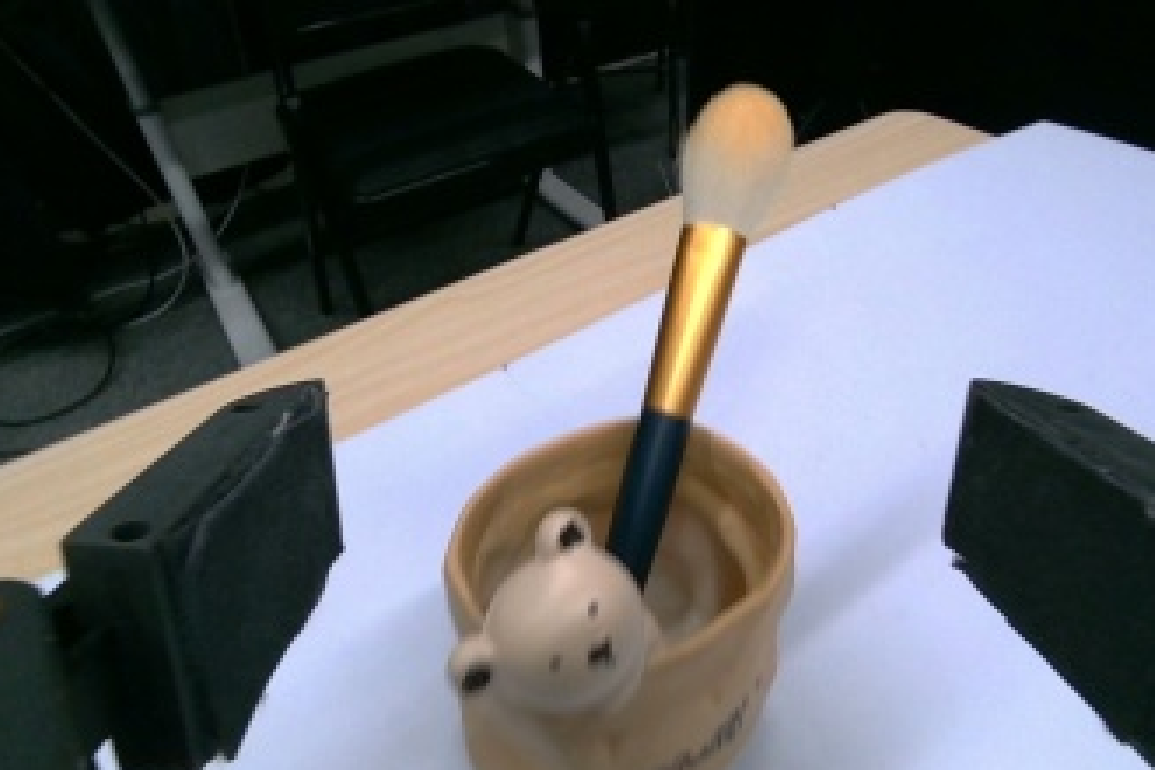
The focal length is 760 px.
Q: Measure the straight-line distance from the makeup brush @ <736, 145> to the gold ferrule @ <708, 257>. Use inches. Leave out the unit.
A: 1.0
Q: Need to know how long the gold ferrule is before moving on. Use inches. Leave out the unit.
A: 1.8
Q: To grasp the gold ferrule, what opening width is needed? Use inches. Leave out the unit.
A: 0.5
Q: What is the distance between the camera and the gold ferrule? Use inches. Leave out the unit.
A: 7.0
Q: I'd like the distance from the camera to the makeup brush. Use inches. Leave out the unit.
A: 6.9
